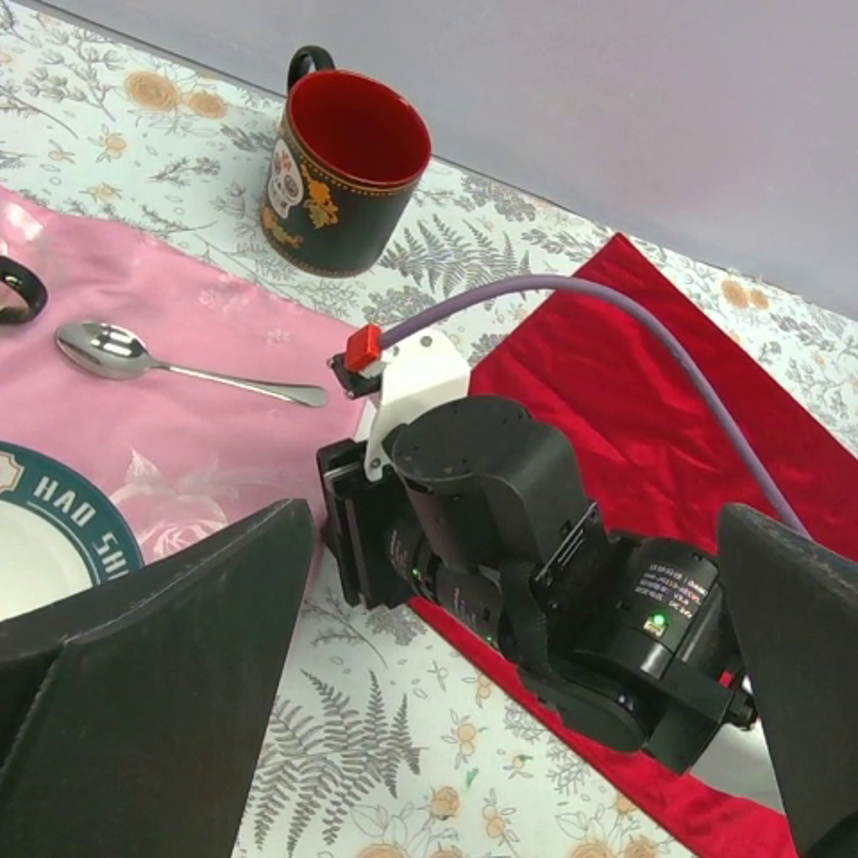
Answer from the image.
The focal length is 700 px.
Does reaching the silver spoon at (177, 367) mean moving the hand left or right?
My answer: left.
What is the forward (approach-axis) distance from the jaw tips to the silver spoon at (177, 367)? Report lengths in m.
0.249 meters.
